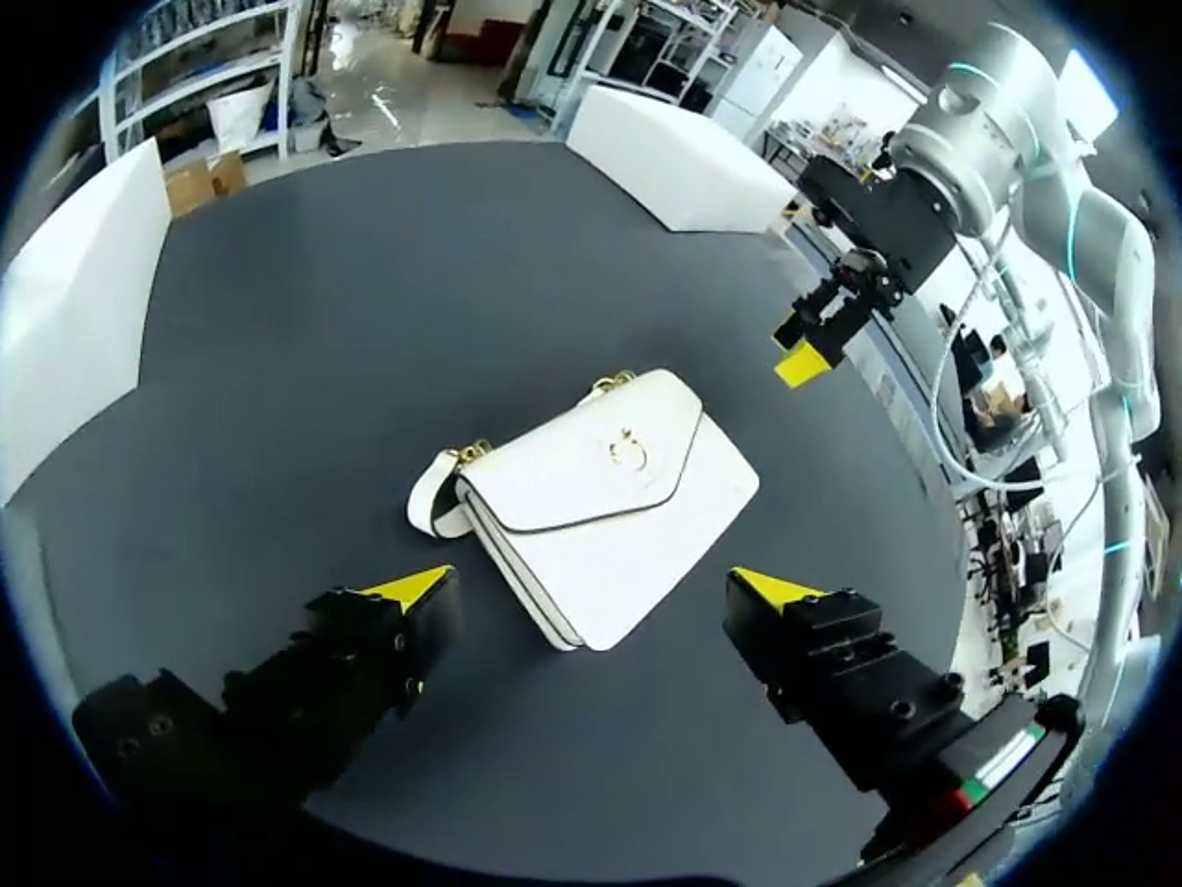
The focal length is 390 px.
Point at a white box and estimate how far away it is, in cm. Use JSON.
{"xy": [687, 170], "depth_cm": 49.0}
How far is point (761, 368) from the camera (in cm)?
48.3
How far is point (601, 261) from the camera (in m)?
0.458
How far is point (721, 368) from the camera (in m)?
0.446
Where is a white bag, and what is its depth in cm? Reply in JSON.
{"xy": [597, 509], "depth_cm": 23.8}
